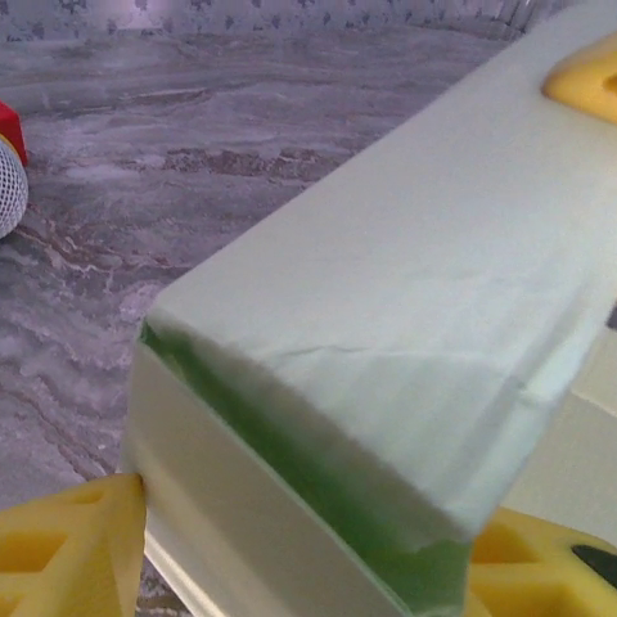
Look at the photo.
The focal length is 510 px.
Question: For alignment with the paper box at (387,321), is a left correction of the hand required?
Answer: nope

